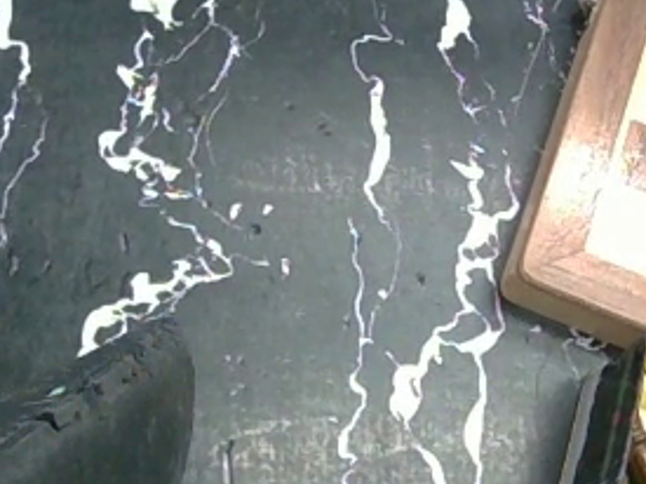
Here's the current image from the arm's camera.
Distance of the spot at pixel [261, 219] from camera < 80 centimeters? yes
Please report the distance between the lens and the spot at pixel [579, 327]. 38.1 centimeters
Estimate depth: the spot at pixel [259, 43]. 41.4 centimeters
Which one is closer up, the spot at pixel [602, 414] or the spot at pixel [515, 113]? the spot at pixel [602, 414]
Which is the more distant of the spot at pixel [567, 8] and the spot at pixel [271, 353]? the spot at pixel [567, 8]
